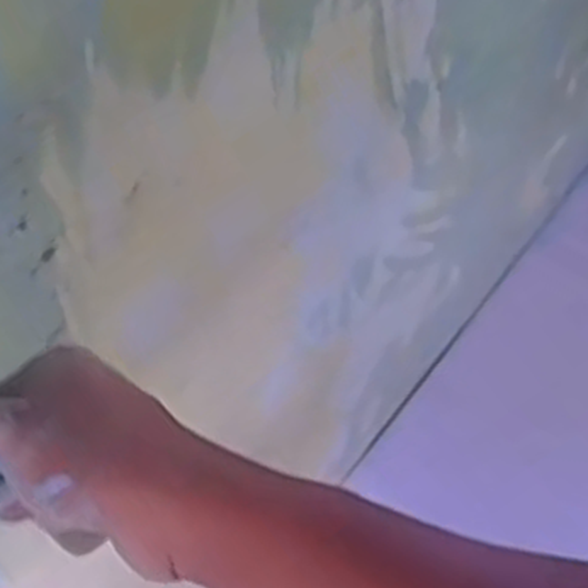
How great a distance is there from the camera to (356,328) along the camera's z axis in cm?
127.7

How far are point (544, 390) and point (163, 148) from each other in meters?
1.09

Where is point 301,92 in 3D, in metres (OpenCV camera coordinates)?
(0.006, -0.150, 0.861)

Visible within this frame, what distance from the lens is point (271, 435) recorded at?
1.11 meters

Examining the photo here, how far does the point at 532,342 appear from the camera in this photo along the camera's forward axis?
1719 millimetres

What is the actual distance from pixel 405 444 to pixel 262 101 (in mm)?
876

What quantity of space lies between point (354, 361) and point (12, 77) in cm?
79.2

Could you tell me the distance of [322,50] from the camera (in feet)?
2.80

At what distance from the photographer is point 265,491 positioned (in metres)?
0.42

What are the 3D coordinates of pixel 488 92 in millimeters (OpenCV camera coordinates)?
(210, -215, 1233)

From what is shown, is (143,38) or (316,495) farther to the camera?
(143,38)

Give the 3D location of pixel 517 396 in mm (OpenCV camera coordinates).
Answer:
(337, 156, 1674)

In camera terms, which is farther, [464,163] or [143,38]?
[464,163]

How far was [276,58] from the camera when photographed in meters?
0.81

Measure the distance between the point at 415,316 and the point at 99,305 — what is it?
74.2 cm

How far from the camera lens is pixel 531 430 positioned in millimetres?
1664

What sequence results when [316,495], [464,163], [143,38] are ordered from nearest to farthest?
[316,495] → [143,38] → [464,163]

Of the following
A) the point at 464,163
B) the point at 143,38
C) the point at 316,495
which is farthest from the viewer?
the point at 464,163

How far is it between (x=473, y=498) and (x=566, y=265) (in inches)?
16.66

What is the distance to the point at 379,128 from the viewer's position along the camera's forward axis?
1030 mm

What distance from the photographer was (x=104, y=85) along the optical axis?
2.139 ft

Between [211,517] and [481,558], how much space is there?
109 millimetres
